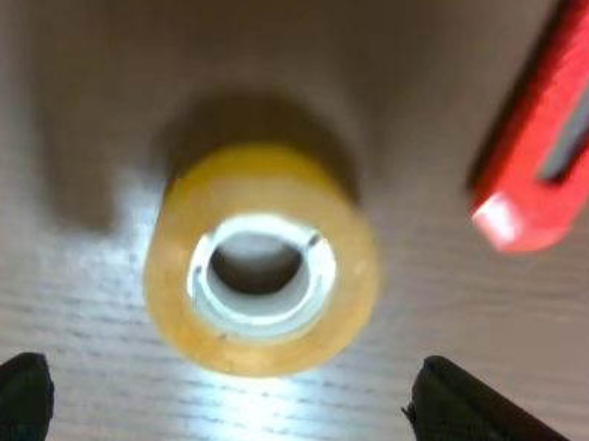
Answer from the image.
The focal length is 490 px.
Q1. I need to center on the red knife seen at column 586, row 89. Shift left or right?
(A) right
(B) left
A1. A

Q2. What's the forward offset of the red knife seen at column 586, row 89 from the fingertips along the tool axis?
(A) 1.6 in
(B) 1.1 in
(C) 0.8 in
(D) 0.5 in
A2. A

